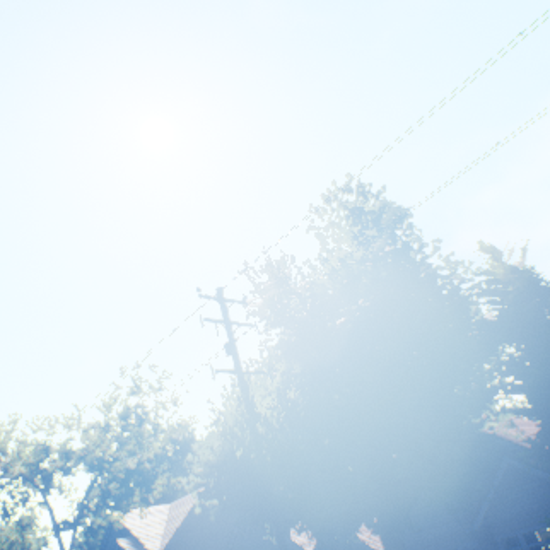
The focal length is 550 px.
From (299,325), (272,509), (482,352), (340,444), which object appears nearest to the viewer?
(272,509)

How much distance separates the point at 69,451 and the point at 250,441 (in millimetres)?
23900

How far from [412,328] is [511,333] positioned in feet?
9.88

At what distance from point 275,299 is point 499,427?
11503 mm

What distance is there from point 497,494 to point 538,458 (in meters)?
8.15

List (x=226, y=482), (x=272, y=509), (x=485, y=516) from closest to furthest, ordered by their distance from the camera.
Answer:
1. (x=272, y=509)
2. (x=226, y=482)
3. (x=485, y=516)

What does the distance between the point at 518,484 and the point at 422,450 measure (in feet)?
31.1

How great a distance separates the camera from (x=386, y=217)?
16676mm

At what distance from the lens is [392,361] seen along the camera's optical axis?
1592cm

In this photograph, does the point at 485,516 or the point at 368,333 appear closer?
the point at 368,333

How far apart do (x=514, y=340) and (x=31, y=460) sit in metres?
31.6

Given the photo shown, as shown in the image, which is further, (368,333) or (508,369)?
(508,369)

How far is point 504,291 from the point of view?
16711 millimetres

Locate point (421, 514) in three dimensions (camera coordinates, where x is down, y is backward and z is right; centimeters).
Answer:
(1144, -2554, 685)

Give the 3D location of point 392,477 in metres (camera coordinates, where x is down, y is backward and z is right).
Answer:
(6.55, -17.31, 3.72)

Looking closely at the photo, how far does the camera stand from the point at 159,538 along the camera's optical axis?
41496 mm

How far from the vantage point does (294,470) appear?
56.8 feet

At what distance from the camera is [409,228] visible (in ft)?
66.5

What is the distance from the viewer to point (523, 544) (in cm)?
2108

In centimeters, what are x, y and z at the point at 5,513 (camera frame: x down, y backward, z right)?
(1475, -3301, -1642)

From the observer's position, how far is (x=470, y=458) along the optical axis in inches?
626

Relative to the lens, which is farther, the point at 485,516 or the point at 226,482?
the point at 485,516

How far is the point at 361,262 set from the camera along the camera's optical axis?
662 inches
